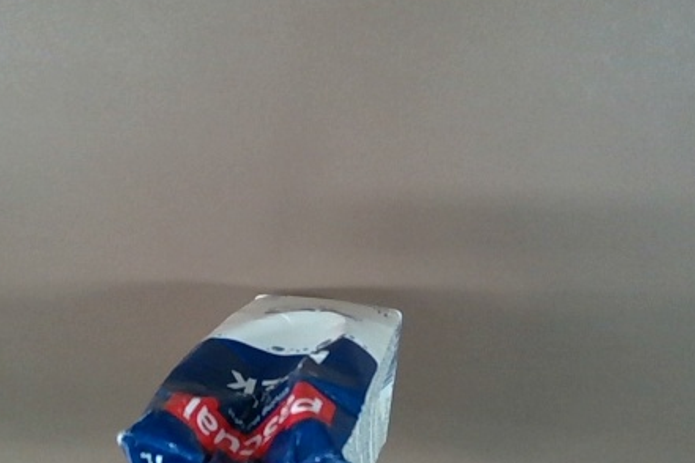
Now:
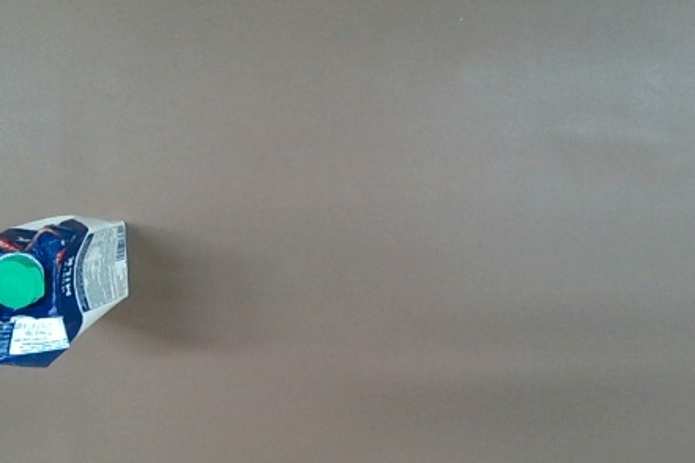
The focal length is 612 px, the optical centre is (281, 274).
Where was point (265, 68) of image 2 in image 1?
out of view
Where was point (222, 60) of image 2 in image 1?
out of view
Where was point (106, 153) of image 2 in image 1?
[357, 122]
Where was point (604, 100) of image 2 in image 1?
out of view
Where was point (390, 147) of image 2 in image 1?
out of view
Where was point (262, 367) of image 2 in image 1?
[553, 452]
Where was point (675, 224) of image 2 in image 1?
out of view
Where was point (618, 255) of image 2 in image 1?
out of view
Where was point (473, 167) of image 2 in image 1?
out of view
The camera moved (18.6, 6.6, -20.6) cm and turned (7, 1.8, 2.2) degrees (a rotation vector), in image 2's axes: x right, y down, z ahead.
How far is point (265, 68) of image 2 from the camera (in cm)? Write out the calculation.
In image 1: out of view, so can't triangulate
Estimated depth ≈ 54.4 cm
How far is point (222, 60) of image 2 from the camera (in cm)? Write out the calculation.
In image 1: out of view, so can't triangulate
Estimated depth ≈ 54.1 cm
